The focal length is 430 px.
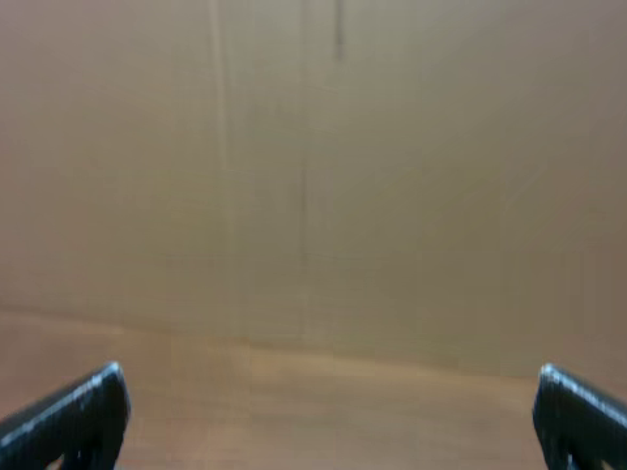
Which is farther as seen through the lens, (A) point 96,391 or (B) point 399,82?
(B) point 399,82

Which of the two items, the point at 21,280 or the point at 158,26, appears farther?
the point at 21,280

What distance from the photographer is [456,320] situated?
733mm

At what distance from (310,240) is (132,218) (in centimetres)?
34.1

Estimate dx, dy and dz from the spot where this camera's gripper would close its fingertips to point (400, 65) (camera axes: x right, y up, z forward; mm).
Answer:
(122, 277, 505)

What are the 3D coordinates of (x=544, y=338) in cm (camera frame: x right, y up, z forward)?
(39.7, -17.9, 71.0)

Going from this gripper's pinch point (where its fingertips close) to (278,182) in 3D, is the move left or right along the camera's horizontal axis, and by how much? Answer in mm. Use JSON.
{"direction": "left", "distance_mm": 60}

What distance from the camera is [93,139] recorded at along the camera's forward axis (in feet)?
2.485

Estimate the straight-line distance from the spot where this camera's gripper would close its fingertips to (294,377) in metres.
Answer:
0.679

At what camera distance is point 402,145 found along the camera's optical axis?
0.642 m

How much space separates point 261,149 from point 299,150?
6.4cm

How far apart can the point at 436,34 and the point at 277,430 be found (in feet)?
2.019

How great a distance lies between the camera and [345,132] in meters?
0.654

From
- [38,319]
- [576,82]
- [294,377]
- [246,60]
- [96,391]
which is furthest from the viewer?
[38,319]

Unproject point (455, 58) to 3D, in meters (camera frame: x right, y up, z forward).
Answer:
(0.198, 0.247, 0.579)

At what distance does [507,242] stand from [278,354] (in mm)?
448

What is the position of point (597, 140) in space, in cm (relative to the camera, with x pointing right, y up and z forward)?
(40.1, 13.3, 57.6)

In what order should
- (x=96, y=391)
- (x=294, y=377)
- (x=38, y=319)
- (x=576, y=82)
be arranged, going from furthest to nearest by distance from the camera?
(x=38, y=319), (x=294, y=377), (x=576, y=82), (x=96, y=391)

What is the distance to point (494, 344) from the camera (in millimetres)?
734

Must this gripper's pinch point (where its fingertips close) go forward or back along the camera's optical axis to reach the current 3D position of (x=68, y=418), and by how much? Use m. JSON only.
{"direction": "back", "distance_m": 0.019}

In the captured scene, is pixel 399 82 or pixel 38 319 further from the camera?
pixel 38 319

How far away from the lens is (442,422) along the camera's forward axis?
2.112 ft

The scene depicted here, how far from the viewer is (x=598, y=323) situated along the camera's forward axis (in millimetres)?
677

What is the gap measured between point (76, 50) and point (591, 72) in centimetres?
78.0

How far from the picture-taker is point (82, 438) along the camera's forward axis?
8.0 centimetres

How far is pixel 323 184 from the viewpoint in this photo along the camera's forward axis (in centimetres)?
69.6

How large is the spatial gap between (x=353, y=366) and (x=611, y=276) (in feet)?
1.473
